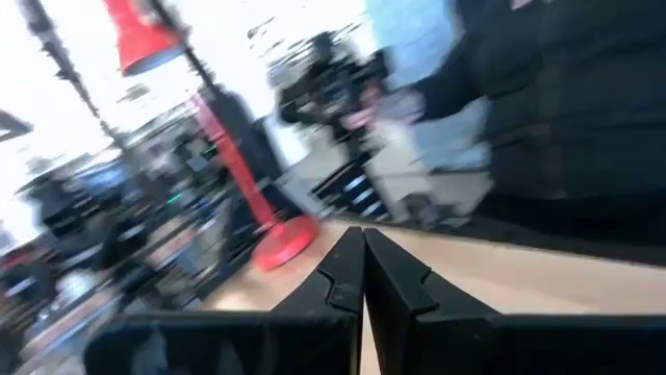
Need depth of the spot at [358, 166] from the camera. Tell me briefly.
About 884 mm from the camera.
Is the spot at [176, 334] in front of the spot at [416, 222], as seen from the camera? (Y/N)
Y
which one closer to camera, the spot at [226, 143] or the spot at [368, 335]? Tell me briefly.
The closer one is the spot at [368, 335].
